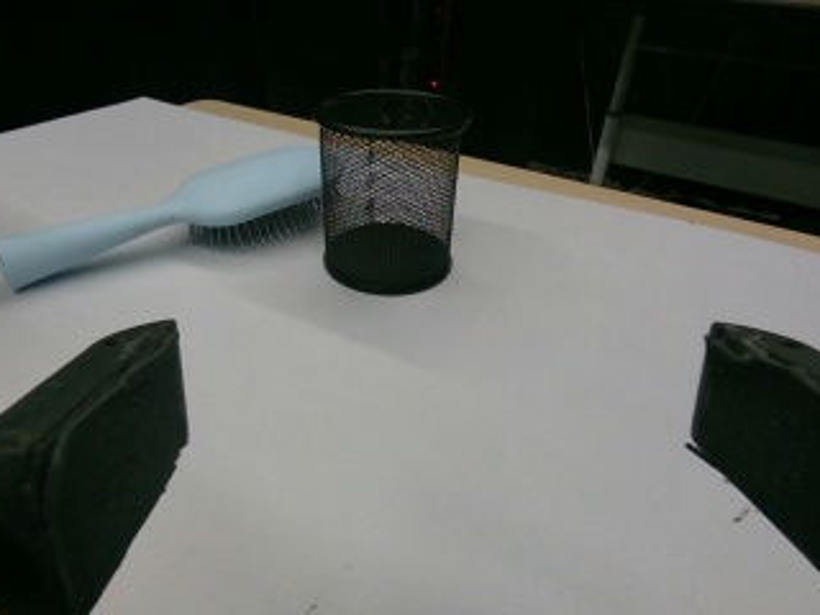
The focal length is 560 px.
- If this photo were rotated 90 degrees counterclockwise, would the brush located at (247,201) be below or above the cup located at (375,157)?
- Below
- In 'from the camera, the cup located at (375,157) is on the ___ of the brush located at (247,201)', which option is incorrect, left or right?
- Left
